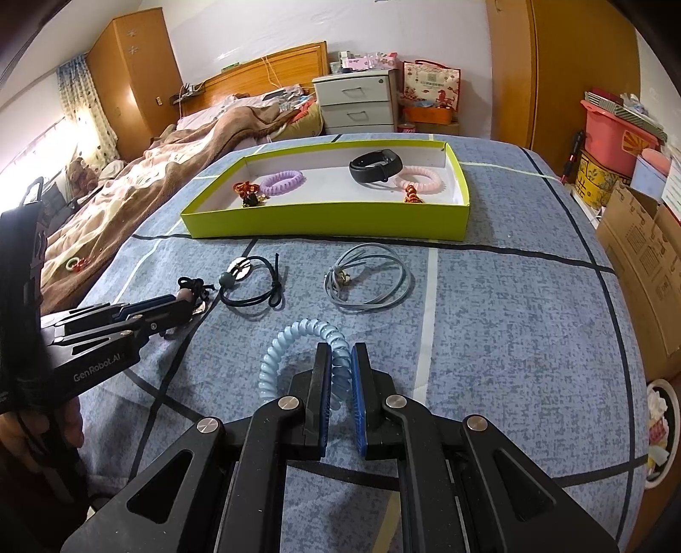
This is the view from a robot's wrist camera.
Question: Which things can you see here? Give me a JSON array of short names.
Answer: ["gripper jaws", "light blue coiled hair tie", "black hair tie", "grey looped band", "shallow open box", "purple coiled hair tie", "pink coiled hair tie", "black wristband", "table", "bed", "drawer cabinet", "wardrobe", "cardboard box", "curtain"]

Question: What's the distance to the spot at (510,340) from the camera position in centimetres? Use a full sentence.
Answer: From the lens, the spot at (510,340) is about 13 centimeters away.

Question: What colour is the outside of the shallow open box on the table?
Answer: Lime green

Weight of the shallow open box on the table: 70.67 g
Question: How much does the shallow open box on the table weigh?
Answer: The shallow open box weighs 70.67 g.

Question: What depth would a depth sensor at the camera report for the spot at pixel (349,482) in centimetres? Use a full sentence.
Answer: The estimated depth of the spot at pixel (349,482) from the camera is 10 centimeters.

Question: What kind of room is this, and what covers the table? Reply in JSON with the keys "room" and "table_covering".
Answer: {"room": "bedroom", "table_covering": "blue patterned cloth with dark and pale lines"}

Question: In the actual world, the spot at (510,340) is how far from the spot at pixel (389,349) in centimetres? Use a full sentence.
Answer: The spot at (510,340) and the spot at pixel (389,349) sit about 7 centimeters from each other.

